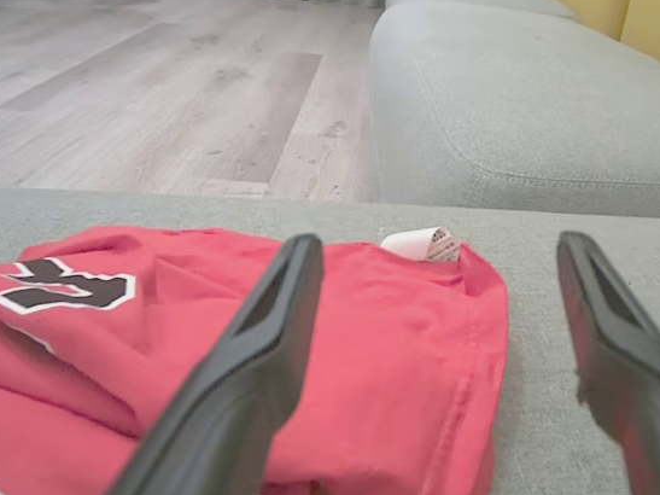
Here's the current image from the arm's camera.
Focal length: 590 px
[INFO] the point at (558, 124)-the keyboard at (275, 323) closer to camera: not found
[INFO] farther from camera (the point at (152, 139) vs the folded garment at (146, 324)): the point at (152, 139)
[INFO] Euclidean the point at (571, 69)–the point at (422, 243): 66.5 centimeters
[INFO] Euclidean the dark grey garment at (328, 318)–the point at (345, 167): can't see any dark grey garment
